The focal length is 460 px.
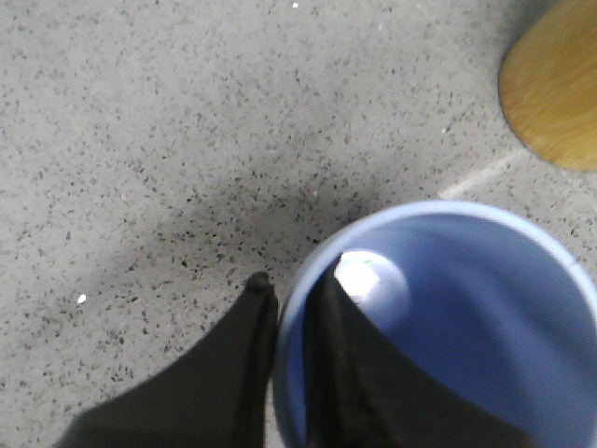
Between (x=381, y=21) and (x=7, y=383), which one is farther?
(x=381, y=21)

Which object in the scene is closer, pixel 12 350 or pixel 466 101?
pixel 12 350

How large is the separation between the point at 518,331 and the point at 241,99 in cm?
15.8

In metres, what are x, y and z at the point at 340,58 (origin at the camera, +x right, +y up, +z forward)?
(0.021, 0.073, 0.232)

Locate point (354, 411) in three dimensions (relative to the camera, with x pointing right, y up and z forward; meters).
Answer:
(0.008, -0.032, 0.071)

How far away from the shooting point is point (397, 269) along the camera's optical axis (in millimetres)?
179

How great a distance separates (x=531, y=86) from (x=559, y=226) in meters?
0.069

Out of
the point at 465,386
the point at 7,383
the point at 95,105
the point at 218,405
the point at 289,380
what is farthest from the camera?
the point at 95,105

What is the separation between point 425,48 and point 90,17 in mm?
170

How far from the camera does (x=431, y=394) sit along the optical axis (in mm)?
68

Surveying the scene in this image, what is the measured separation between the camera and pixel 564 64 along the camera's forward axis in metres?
0.185

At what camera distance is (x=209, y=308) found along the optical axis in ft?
0.679

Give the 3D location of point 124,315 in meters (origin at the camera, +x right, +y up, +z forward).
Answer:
(-0.078, -0.050, 0.205)

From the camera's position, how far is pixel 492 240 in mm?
124

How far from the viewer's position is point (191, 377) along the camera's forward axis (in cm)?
6.9

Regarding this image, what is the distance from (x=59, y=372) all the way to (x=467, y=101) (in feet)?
0.749

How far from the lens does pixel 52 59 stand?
224 mm

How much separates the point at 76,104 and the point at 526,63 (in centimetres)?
21.1

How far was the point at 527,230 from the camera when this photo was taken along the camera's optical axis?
112mm

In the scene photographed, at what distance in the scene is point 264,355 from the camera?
9.3 centimetres

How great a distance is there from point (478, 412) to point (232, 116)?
184 mm

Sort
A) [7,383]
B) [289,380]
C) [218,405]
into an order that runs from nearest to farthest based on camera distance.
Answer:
1. [218,405]
2. [289,380]
3. [7,383]

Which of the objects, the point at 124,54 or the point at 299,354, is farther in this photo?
the point at 124,54
